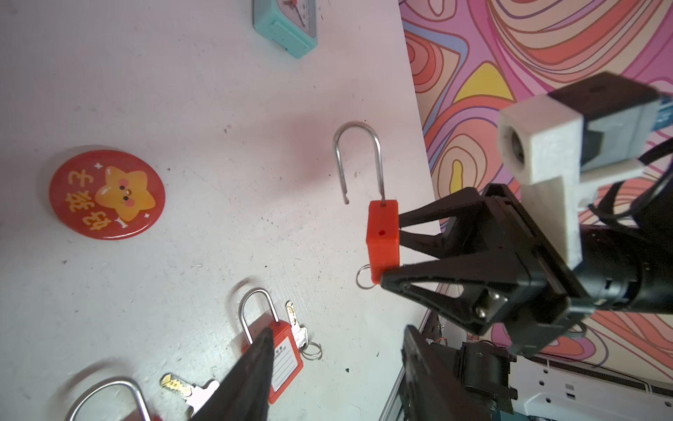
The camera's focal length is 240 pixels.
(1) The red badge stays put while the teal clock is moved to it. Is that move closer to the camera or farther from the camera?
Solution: Closer.
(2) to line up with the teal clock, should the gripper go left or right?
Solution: Left.
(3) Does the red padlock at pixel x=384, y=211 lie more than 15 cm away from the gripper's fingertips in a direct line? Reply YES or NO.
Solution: NO.
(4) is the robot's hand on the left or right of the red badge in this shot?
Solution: Right.
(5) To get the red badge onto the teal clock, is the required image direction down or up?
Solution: Up.
